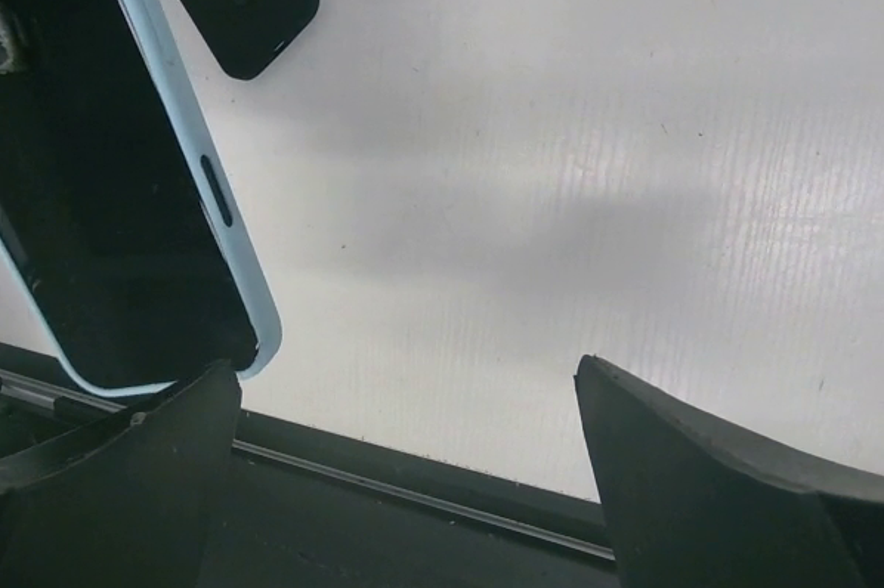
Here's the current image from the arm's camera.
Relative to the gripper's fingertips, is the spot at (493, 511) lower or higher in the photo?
lower
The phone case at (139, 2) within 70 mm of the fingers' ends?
no
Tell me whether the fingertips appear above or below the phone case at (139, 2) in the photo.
below
